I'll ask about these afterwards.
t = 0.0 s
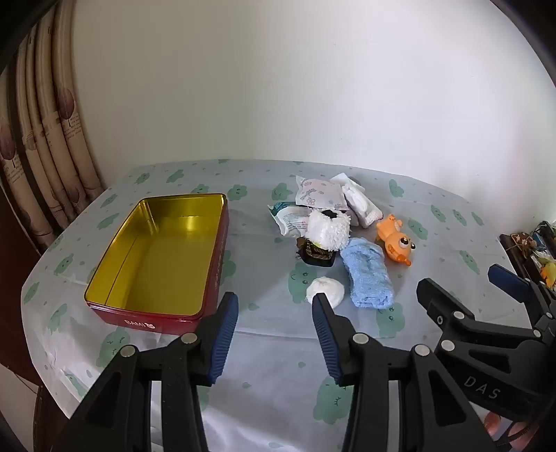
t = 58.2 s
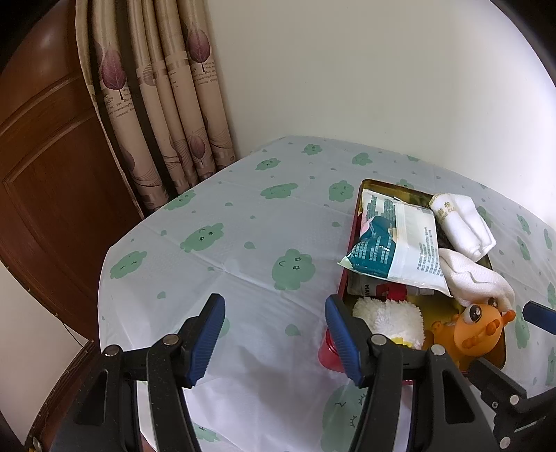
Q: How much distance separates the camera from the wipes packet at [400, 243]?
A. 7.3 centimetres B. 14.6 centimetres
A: B
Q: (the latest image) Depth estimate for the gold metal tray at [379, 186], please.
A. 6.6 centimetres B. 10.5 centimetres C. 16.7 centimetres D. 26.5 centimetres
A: D
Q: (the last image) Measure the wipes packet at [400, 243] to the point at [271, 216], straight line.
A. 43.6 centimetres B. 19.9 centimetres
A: B
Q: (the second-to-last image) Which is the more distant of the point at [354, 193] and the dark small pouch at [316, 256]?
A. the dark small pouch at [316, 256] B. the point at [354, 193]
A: B
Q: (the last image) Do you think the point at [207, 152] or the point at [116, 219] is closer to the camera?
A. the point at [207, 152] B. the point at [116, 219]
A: B
